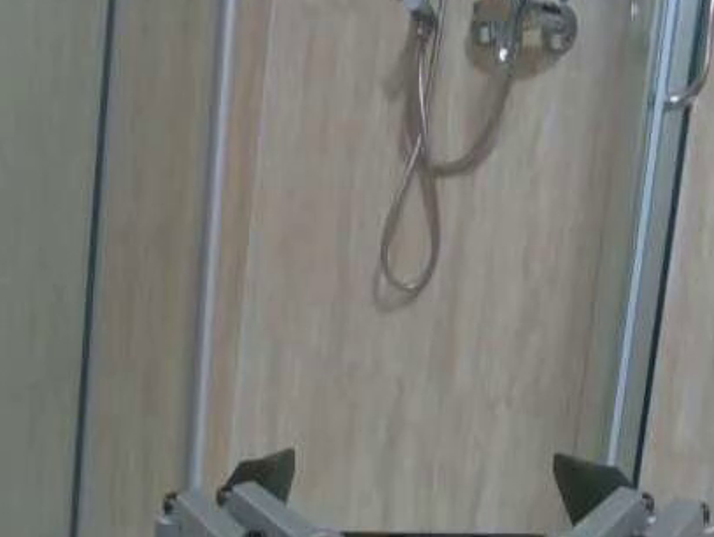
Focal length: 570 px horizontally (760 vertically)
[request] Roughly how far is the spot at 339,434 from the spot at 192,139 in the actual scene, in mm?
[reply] 553 millimeters
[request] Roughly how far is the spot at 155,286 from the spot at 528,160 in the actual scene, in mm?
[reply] 742 millimeters
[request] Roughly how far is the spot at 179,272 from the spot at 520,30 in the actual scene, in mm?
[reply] 748 millimeters
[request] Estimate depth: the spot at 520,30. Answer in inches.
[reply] 42.7 inches
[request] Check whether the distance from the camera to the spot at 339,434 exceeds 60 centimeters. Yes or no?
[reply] yes
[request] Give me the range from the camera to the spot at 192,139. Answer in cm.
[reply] 112.6 centimeters
